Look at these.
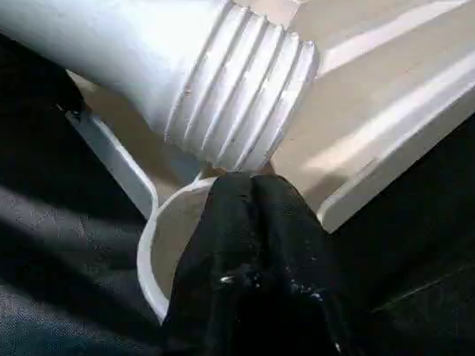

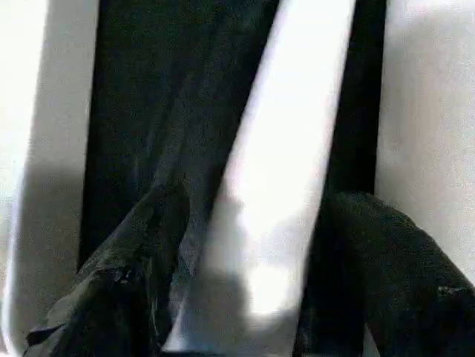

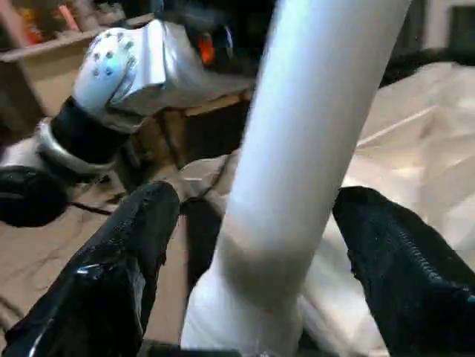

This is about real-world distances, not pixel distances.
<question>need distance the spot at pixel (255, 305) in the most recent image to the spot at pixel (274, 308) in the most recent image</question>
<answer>0.007 m</answer>
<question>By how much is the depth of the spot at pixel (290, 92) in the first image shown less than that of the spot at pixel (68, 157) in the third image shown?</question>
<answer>0.150 m</answer>
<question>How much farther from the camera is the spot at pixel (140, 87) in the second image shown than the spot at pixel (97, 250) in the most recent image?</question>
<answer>0.080 m</answer>
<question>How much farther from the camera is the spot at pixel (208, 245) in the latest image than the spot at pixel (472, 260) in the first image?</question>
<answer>0.191 m</answer>
